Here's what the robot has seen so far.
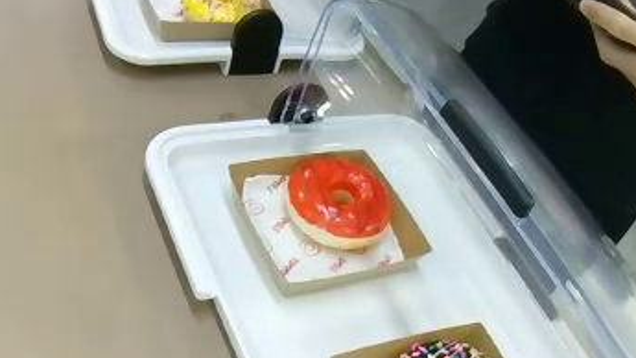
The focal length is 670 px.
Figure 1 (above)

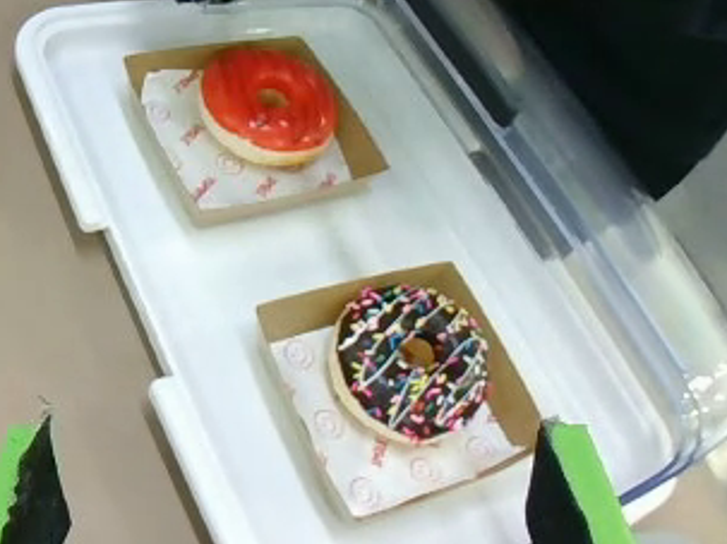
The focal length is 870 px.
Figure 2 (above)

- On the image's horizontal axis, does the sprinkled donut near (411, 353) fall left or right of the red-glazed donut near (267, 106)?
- Right.
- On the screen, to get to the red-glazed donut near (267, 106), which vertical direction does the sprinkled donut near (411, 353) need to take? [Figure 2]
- Up.
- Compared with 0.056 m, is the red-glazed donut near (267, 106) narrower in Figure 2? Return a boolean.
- False
